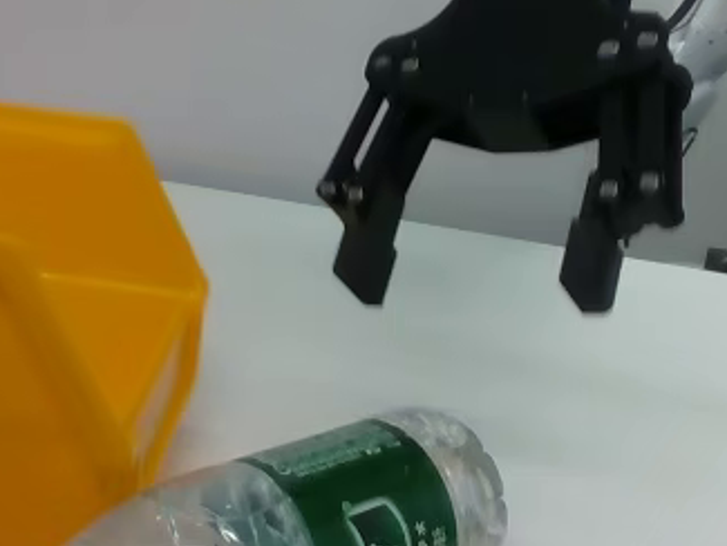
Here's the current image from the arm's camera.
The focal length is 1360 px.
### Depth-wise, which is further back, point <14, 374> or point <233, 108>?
point <233, 108>

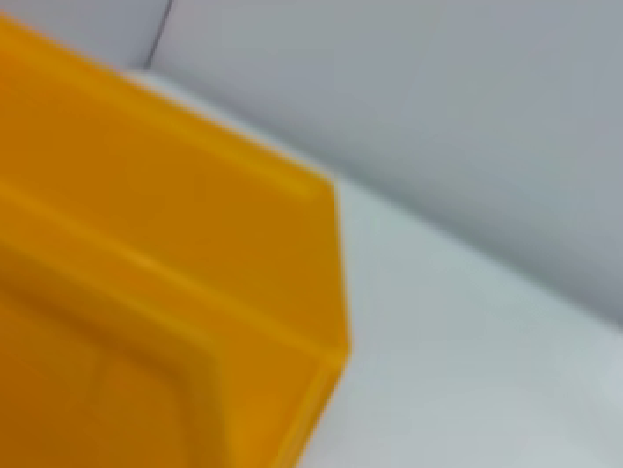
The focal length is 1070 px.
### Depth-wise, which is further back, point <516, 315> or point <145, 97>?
point <516, 315>

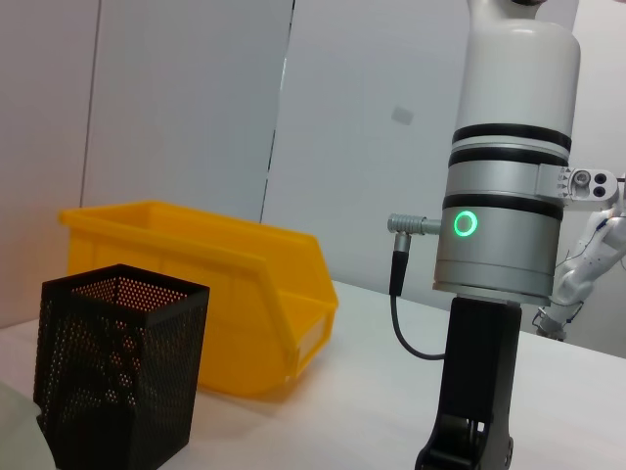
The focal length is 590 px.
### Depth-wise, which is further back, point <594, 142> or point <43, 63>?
point <594, 142>

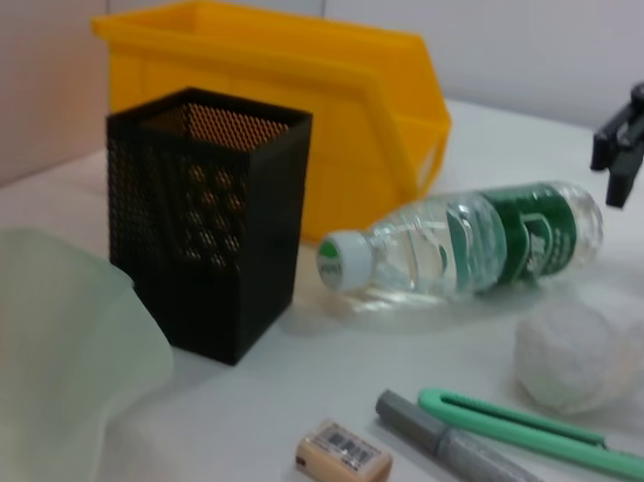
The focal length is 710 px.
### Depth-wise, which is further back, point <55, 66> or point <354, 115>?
point <55, 66>

